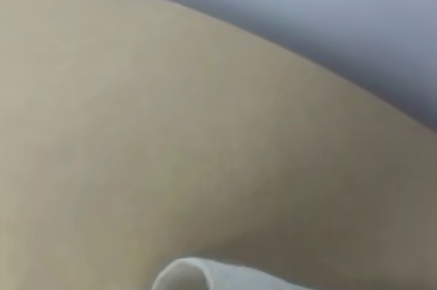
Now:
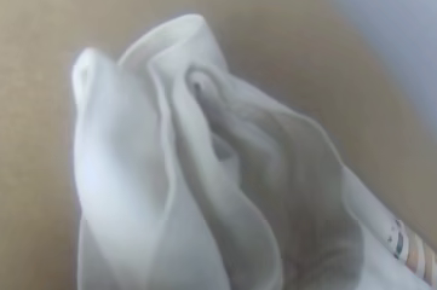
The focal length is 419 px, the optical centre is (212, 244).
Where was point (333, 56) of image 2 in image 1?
[394, 169]
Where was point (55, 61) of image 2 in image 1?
out of view
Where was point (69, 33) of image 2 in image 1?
[80, 283]
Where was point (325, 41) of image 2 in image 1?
[381, 156]
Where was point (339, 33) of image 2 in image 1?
[399, 134]
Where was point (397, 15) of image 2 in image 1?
out of view
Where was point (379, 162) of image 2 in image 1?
out of view
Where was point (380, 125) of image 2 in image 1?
out of view
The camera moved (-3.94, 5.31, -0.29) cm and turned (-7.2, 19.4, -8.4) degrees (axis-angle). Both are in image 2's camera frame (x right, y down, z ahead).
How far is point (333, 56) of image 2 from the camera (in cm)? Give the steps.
Match in image 1: (394, 169)
Lens distortion: too large to triangulate
Depth by eye ≈ 21.6 cm
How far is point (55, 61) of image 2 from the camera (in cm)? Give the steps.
Match in image 1: out of view, so can't triangulate
Depth by eye ≈ 10.8 cm
